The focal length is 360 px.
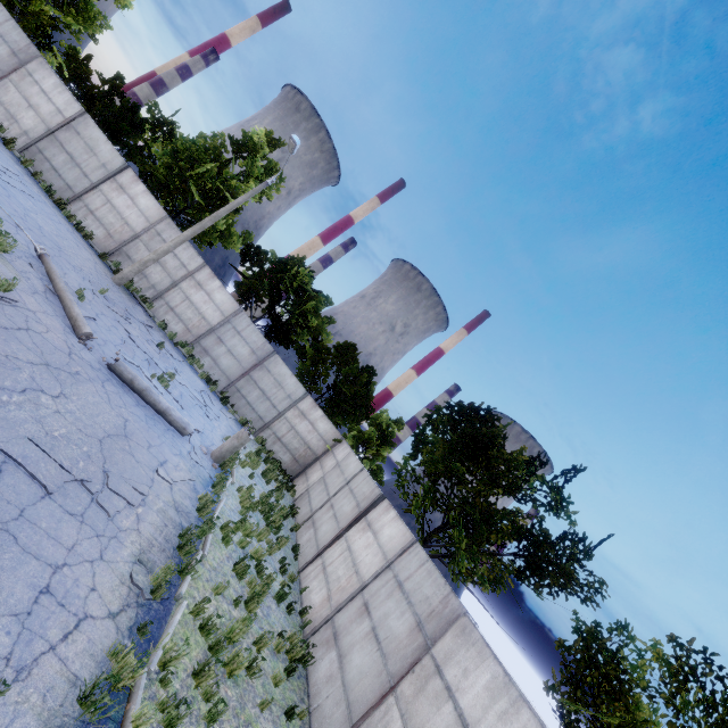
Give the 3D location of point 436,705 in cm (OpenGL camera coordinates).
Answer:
(115, -544, -580)

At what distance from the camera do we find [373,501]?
12422 mm

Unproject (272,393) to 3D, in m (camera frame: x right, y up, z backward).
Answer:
(-5.04, -1.60, -20.03)

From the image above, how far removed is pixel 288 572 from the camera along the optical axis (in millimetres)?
11273

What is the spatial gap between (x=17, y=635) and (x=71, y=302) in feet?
29.6

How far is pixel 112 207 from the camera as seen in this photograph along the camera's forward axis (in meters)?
18.0

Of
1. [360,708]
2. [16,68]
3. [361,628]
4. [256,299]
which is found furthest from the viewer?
[256,299]

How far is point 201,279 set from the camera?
19062mm

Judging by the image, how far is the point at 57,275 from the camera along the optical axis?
1064cm

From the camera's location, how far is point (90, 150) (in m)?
17.6

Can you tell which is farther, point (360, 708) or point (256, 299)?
point (256, 299)

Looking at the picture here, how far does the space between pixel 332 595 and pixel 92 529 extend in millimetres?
6555

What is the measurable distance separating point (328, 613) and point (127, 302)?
49.5 feet

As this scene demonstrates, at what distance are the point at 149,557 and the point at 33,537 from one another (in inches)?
78.5

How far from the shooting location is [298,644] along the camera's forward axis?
26.8ft

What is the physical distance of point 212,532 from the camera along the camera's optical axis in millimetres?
8500

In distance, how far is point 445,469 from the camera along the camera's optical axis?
39.5ft

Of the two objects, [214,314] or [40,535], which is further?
[214,314]

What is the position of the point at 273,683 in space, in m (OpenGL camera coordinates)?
(-1.74, -6.13, -6.99)

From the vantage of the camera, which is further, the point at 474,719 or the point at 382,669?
the point at 382,669

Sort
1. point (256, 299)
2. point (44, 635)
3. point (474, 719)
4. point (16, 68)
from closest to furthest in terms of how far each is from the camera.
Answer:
point (44, 635) < point (474, 719) < point (16, 68) < point (256, 299)

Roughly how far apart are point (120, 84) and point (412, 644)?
30391mm

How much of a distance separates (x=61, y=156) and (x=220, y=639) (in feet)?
72.2
